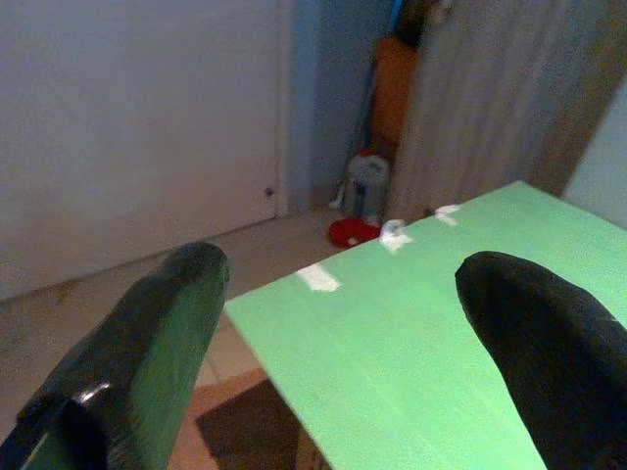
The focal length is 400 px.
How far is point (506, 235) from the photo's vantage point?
59.7 cm

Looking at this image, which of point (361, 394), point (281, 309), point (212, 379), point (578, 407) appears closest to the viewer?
point (578, 407)

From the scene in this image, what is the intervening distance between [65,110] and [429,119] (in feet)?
2.803

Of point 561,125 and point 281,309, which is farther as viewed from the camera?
point 561,125

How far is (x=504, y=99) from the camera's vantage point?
86.7cm

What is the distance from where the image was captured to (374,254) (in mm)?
529

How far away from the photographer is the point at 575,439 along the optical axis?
65 millimetres

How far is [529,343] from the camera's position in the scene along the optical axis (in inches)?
3.01

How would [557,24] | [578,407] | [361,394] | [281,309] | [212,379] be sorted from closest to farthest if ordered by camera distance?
[578,407] < [361,394] < [281,309] < [557,24] < [212,379]

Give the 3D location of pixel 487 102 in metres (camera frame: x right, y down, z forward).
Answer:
(0.380, -0.301, 0.895)

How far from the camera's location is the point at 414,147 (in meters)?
1.090

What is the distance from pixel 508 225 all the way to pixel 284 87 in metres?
0.751

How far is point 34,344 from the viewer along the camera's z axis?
89.9cm

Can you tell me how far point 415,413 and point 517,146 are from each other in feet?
2.352

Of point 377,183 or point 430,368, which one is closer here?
point 430,368

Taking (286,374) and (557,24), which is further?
(557,24)

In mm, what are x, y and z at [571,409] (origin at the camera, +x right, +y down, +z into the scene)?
(42, 29, 66)

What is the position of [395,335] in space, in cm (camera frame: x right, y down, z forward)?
(8.2, 10.5, 42.4)

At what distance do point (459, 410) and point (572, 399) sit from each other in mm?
334

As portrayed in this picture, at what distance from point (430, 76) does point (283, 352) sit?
33.23 inches

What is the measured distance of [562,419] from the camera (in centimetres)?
6.8

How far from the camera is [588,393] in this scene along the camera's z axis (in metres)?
0.062

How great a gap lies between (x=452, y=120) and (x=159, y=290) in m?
1.016
